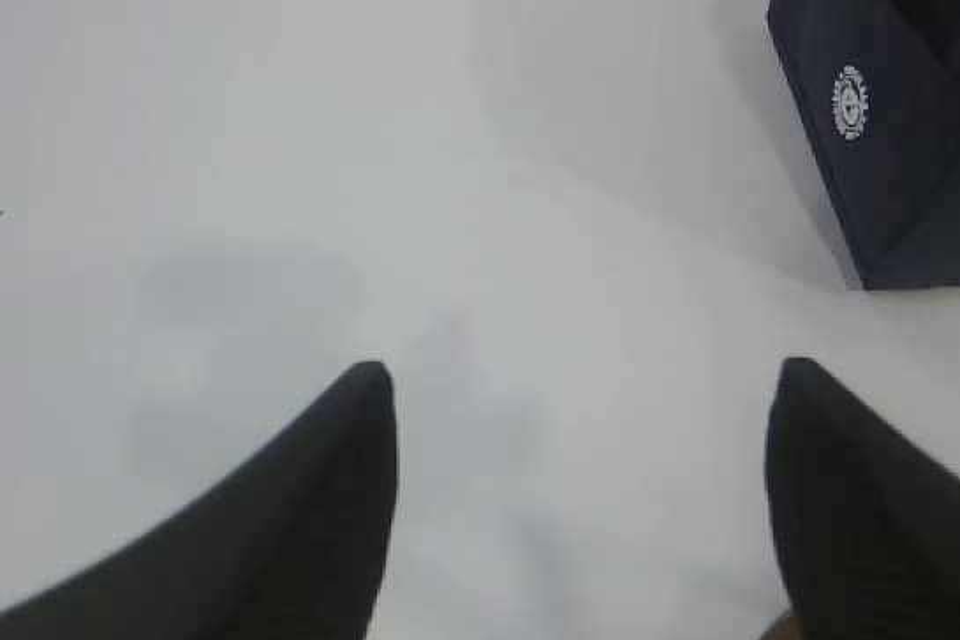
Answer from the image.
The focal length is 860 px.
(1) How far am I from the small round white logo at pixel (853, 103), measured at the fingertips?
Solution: The distance from the fingertips to the small round white logo at pixel (853, 103) is 32.2 cm.
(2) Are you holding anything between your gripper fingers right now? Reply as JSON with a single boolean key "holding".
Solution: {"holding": false}
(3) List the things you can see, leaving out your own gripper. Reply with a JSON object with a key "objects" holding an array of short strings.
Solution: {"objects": ["dark navy fabric item", "white surface", "partly visible brown object"]}
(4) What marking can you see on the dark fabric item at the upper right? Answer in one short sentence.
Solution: It has a white, roundish emblem with a jagged, gear-like or sun-like edge.
